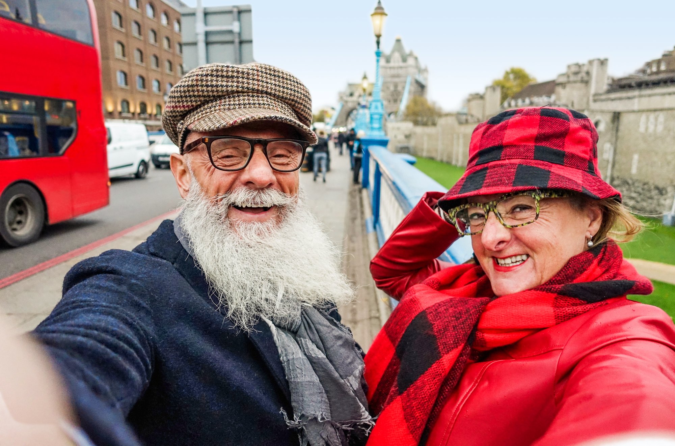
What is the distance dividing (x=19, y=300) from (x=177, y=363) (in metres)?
4.91

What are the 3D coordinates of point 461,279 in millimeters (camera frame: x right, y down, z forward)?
(493, 224, 1618)

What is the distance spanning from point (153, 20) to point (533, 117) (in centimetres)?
2627

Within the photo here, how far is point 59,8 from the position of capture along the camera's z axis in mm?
6777

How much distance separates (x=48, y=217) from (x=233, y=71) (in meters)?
7.65

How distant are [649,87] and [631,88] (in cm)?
397

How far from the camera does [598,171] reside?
4.21ft

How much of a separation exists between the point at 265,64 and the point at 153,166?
21782 millimetres

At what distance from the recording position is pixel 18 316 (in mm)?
4207

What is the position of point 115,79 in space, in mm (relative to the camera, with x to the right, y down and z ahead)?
(-15769, -10166, 28969)

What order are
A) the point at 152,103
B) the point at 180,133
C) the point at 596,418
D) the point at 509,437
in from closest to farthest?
the point at 596,418, the point at 509,437, the point at 180,133, the point at 152,103

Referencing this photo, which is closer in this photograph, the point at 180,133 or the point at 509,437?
the point at 509,437

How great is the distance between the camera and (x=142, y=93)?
106 feet

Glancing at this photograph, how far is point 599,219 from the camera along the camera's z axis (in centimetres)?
129

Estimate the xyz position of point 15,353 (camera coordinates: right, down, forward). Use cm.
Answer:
(-50, 20, 63)

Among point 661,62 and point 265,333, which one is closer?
point 265,333

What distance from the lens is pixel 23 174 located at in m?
6.68

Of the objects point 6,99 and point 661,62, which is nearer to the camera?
point 6,99

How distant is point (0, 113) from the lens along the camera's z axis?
5996 millimetres

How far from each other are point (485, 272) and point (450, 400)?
50 centimetres

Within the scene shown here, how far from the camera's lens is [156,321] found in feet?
3.43

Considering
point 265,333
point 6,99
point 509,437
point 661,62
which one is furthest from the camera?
point 661,62

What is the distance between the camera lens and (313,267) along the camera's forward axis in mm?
1603
